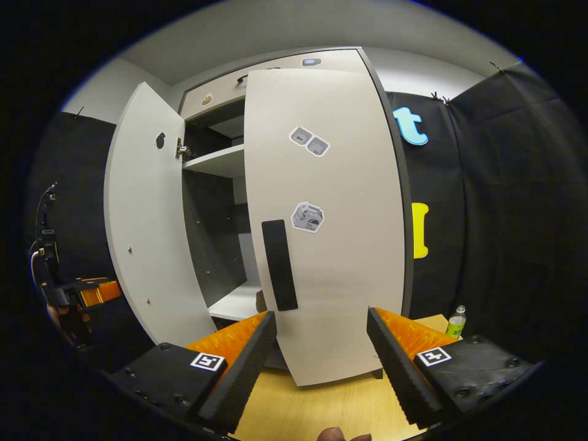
Between the bottle seen at 457,323 and the point at 420,199, what's the distance? Write "None" for anything that's not in the picture.
around 28.0 inches
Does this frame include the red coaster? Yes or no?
no
Locate a shelf with one point. Write "None" for anything that's not in the picture.
231,303
Find the depth of the white shoe cabinet seen at 320,214. Write "None" for anything that's not in the picture.
around 12.5 inches
